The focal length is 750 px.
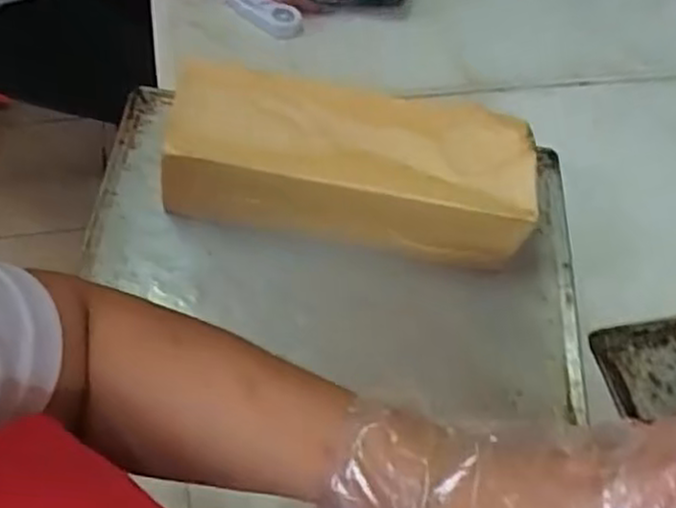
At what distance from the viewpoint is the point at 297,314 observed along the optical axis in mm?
675

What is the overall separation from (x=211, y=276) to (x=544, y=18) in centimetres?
51.6

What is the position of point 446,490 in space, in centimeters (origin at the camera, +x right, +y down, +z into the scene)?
(4.5, 9.9, 33.5)

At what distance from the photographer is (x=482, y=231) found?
2.206ft

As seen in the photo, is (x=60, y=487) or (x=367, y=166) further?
(x=367, y=166)

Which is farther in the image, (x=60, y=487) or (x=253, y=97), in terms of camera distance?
(x=253, y=97)

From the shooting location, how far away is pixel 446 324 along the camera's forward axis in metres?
0.69

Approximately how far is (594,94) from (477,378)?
379mm

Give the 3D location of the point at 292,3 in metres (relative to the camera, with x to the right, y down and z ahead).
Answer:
(-0.051, -0.280, 0.820)

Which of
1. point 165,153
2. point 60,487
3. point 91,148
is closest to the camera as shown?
point 60,487

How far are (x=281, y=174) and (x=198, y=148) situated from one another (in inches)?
2.90

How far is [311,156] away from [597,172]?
0.34 m

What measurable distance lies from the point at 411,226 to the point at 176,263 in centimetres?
21.3

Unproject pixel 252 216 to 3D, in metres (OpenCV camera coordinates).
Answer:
(-0.077, -0.034, 0.671)

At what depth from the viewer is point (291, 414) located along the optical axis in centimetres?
36.2

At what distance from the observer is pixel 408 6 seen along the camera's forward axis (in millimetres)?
891

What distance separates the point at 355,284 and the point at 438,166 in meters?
0.13

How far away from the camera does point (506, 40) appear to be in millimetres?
876

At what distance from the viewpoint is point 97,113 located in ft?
3.38

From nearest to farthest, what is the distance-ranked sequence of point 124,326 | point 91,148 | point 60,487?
point 60,487 < point 124,326 < point 91,148

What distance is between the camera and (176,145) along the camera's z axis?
61.2cm

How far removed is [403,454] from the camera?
1.118 ft
